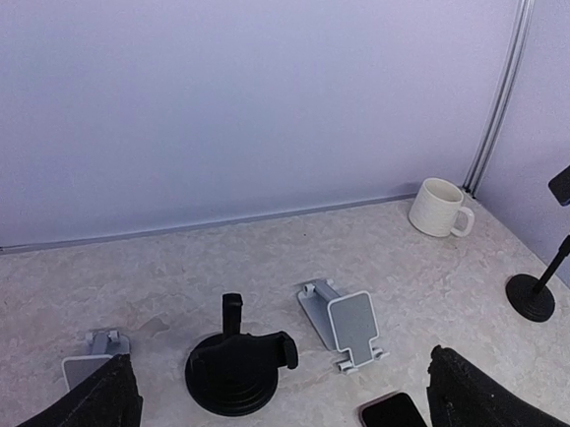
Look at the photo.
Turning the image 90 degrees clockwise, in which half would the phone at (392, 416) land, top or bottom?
bottom
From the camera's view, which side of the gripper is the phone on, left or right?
right
